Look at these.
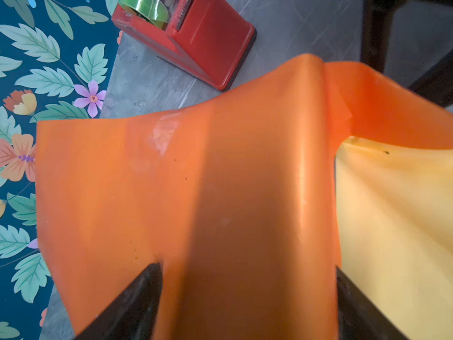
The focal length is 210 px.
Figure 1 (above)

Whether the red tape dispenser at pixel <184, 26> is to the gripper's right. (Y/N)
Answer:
N
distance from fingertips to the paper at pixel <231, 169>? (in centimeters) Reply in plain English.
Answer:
I'd put it at 4.7cm.
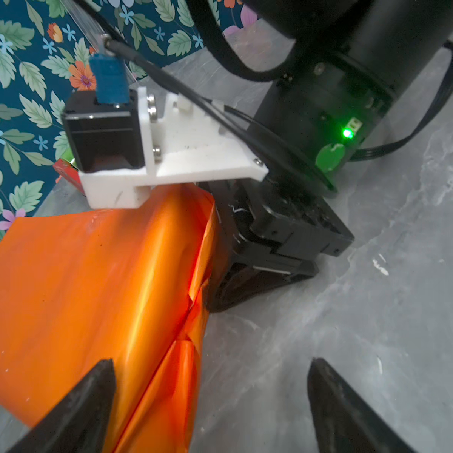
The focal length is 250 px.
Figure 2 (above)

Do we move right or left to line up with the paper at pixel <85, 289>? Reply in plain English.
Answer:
Should be left.
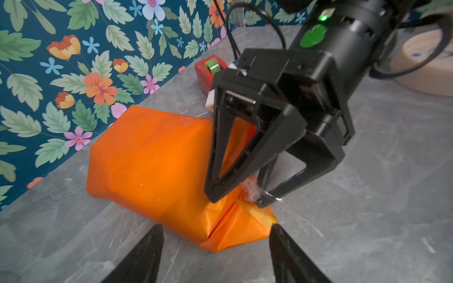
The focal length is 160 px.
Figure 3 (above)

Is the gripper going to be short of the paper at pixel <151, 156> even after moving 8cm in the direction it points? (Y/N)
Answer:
Y
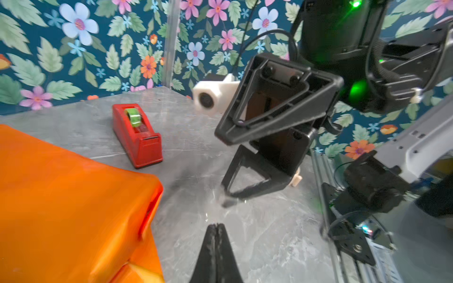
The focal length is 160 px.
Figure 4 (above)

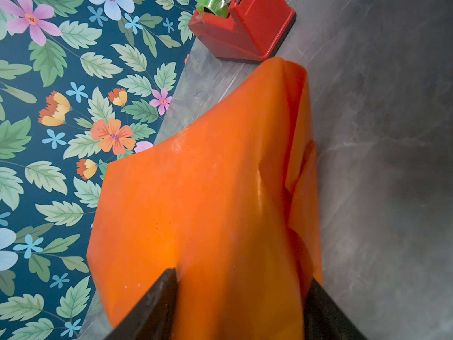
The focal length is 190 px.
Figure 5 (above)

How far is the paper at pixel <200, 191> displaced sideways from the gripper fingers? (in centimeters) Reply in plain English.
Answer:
Probably 1.9cm to the left.
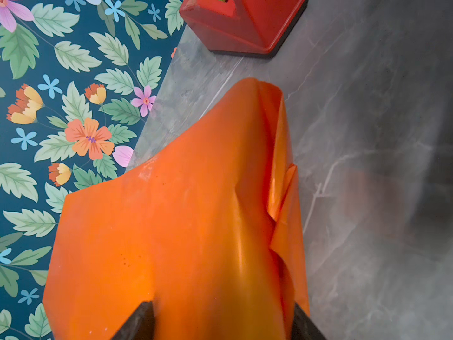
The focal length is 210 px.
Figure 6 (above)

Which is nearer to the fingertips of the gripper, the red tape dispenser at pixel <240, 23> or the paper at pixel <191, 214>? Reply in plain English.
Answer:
Should be the paper.
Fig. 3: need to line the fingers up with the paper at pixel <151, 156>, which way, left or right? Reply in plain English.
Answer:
Going by the photo, left.
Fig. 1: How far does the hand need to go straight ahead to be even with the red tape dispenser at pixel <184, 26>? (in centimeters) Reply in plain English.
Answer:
About 11.6cm, forward only.
